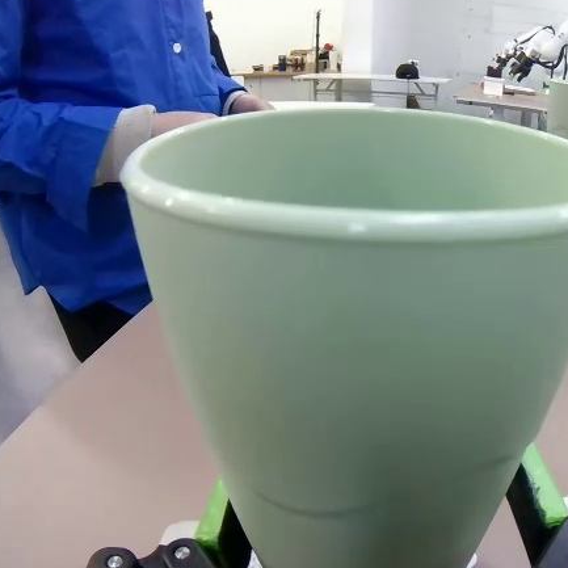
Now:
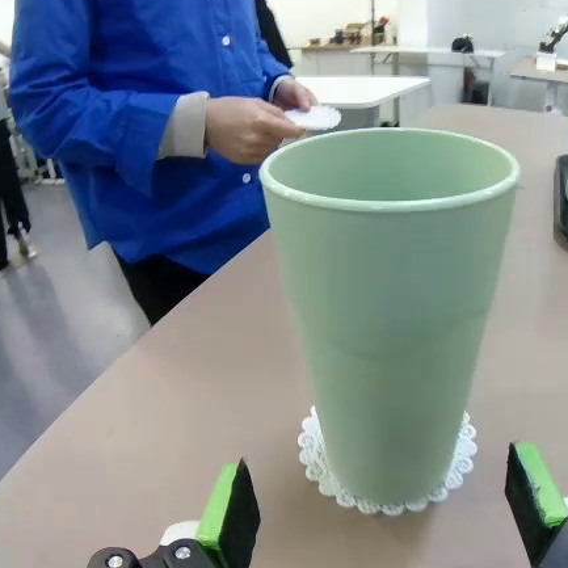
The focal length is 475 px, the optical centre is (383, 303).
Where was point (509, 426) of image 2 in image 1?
hidden
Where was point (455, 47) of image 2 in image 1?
[400, 74]
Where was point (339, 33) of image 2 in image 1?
[282, 59]
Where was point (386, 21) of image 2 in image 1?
[330, 48]
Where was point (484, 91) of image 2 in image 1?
hidden
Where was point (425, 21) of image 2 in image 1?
[370, 48]
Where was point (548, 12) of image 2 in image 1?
[494, 38]
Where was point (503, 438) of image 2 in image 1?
hidden
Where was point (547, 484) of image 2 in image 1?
on the gripper
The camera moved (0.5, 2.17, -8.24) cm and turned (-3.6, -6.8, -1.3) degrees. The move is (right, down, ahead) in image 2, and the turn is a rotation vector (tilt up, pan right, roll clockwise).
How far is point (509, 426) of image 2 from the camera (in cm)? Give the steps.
Same point in image 1: hidden, so can't triangulate
Estimated depth: about 26.0 cm
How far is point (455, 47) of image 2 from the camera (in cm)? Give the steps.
Same point in image 1: (400, 74)
Lens distortion: too large to triangulate
Estimated depth: about 317.7 cm
